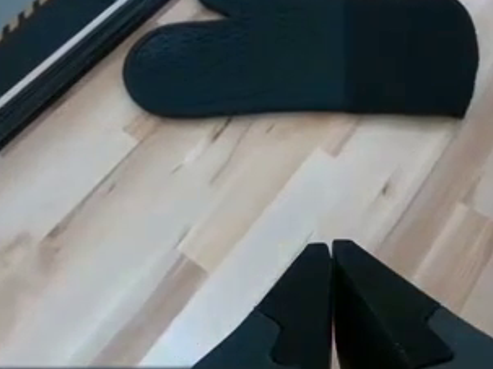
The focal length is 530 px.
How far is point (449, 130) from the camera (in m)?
0.491
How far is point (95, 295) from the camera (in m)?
0.418
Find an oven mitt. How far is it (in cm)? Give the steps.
Pixel: (345, 52)
Opposite edges: (134, 46), (477, 46)
Size in pixels = 477 - 134 = 343 px
Physical size ~ 33.3 cm
Depth = focal length * physical size / size in pixels = 530 * 33.3 / 343 = 51.5 cm
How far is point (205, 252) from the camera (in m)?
0.435
